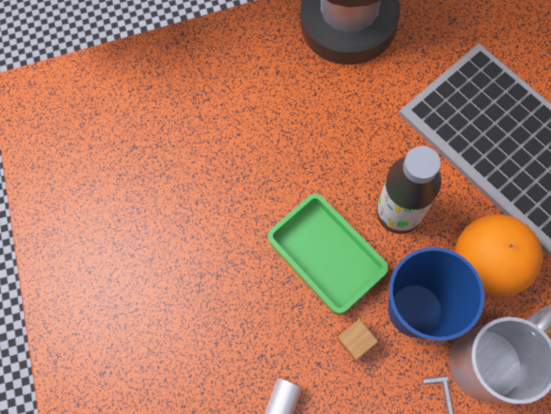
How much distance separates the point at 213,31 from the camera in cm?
73.2

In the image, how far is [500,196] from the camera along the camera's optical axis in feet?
2.061

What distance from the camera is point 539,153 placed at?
0.640 metres

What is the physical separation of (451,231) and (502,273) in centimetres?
9.5

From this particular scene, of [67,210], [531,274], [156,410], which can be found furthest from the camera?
[67,210]

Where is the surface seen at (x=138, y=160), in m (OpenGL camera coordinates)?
(-0.161, 0.055, -0.685)

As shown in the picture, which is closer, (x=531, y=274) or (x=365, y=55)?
(x=531, y=274)

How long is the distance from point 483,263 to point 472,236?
0.030 metres

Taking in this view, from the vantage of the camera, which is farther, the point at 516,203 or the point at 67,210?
the point at 67,210

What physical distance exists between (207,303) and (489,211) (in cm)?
32.4

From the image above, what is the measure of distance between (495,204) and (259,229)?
0.853 feet

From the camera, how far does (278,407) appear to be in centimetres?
56.6

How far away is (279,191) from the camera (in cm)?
66.1

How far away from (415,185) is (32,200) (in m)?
0.438

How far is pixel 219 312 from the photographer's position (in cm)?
62.4

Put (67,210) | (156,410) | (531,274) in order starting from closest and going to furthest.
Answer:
1. (531,274)
2. (156,410)
3. (67,210)

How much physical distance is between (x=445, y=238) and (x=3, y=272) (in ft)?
4.416

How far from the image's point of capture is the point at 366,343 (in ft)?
1.891

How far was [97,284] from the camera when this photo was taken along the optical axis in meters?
0.643

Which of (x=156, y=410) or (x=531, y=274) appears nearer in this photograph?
(x=531, y=274)

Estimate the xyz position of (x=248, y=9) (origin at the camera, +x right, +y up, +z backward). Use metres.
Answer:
(-0.035, 0.251, -0.738)

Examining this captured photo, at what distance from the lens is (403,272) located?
0.551 m

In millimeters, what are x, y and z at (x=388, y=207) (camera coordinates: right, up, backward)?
(113, 0, -579)
